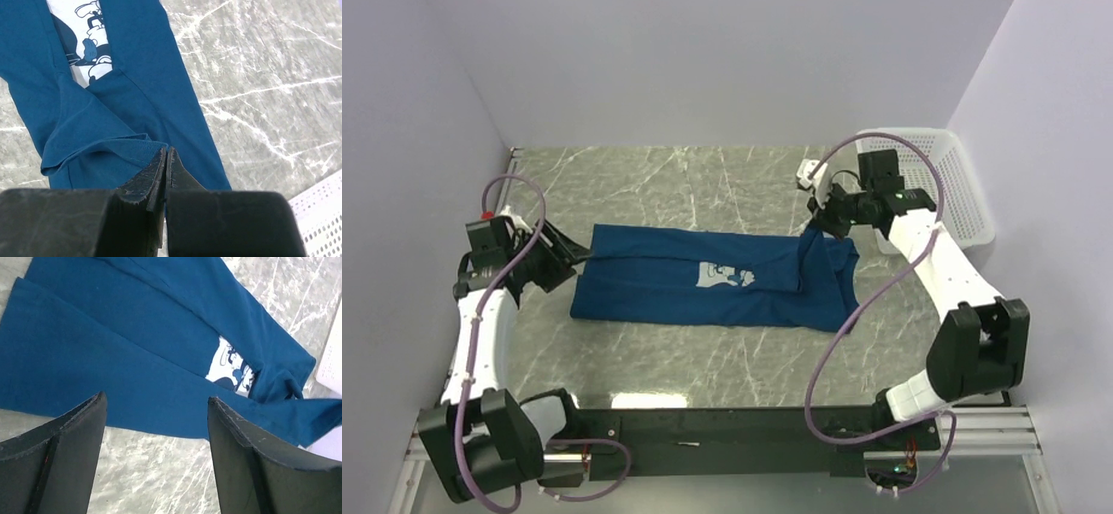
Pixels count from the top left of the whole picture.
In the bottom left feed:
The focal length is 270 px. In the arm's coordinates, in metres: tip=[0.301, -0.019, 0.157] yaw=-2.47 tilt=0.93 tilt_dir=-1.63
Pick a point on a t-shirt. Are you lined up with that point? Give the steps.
T-shirt: at (126, 333)
Going straight down, the gripper lands at: (59, 359)
Gap right in the image ~ 0.075 m
Gap up in the image ~ 0.019 m
Image right, in the arm's axes = (cos(yaw), sin(yaw)) = (cos(-2.47), sin(-2.47)) = (-0.783, -0.622)
Image up, in the arm's axes = (-sin(yaw), cos(yaw)) = (0.622, -0.783)
Move = gap right * image right + gap up * image up = 0.075 * (-0.783, -0.622) + 0.019 * (0.622, -0.783) = (-0.047, -0.062) m
Target = tip + move = (0.301, -0.019) + (-0.047, -0.062) = (0.254, -0.081) m
Distance to move = sqrt((-0.047)**2 + (-0.062)**2) = 0.078 m
Lined up (within 0.02 m)? 0.078 >= 0.02, so no
